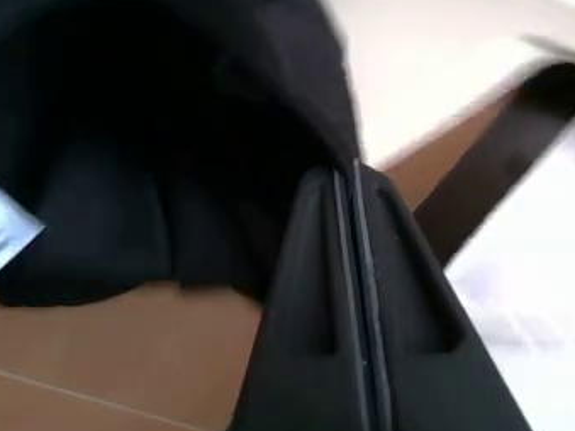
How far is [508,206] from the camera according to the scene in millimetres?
604

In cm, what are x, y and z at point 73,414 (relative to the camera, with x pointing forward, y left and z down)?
(50.7, 19.4, 18.2)

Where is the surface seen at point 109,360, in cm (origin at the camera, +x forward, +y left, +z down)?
(50.8, 16.2, 13.3)

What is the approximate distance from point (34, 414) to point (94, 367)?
6.2 centimetres

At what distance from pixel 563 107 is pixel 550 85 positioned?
3.8 cm

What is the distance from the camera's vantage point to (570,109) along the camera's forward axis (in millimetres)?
596

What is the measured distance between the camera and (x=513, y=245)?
0.579 metres

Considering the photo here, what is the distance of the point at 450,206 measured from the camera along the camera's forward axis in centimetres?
65.3

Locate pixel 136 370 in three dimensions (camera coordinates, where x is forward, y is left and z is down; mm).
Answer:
(524, 142, 146)

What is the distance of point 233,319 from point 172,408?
0.346 feet

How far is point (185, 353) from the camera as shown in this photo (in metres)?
0.545

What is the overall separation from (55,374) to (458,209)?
0.459 metres

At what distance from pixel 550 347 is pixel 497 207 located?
16.8cm

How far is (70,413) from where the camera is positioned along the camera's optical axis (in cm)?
50.5

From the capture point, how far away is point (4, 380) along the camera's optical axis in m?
0.467

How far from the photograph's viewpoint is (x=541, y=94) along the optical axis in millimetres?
634

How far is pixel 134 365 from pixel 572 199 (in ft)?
1.522

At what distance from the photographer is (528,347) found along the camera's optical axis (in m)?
0.523
